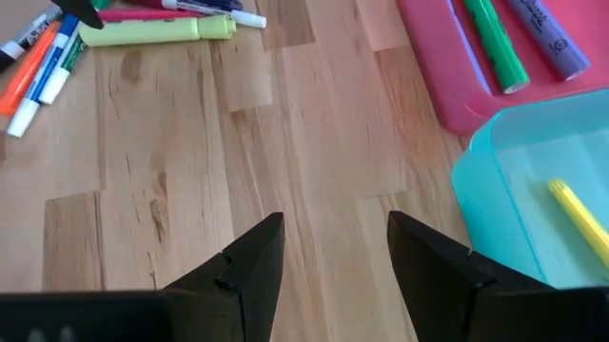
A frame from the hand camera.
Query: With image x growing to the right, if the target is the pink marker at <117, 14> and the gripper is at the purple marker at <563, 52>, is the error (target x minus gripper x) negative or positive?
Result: negative
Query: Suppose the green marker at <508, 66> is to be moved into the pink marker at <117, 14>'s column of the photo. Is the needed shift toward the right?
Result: no
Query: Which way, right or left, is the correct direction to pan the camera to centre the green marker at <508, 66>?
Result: right
